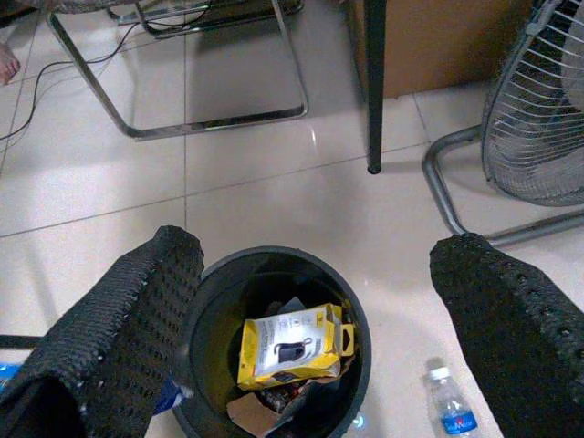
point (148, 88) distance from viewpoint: 97.7 centimeters
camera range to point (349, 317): 51.5 centimeters
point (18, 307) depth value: 81.8 centimeters
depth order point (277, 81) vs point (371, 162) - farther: Point (277, 81)
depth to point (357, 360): 46.7 centimeters
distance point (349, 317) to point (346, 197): 30.3 centimeters
